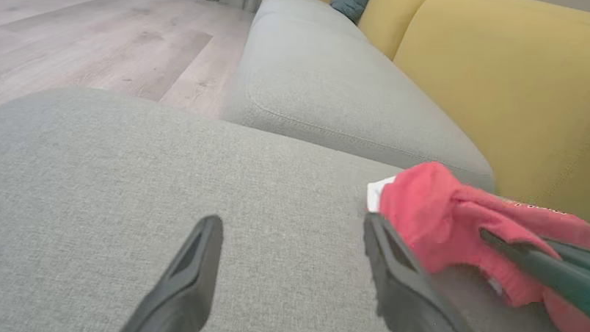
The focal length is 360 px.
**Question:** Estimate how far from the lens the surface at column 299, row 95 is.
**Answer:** Around 26.6 inches

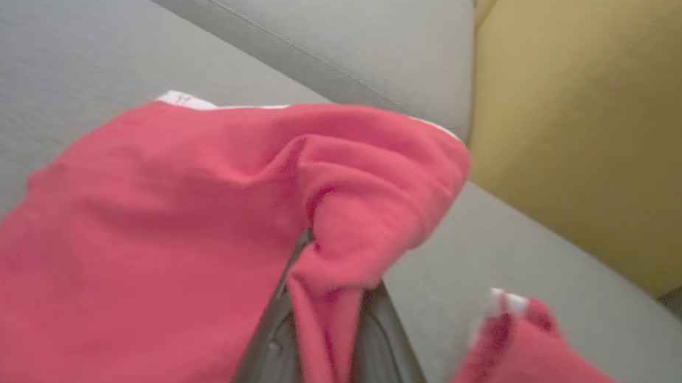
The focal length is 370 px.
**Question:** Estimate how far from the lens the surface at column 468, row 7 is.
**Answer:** Around 46.8 inches

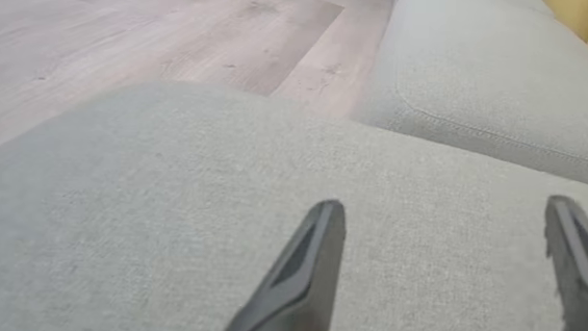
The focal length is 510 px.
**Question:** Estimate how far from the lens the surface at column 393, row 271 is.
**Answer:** Around 11.7 inches

